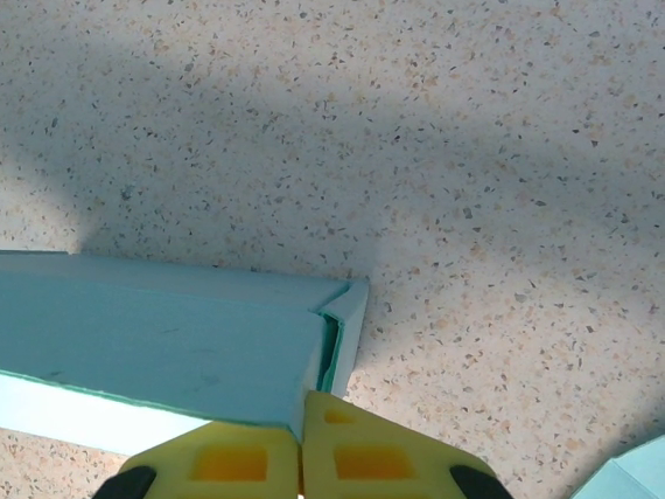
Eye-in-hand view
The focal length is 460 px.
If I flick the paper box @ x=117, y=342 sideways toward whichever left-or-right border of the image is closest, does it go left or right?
Left

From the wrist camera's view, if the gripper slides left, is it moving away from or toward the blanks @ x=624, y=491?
Away from

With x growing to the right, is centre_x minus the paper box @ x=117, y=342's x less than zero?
No

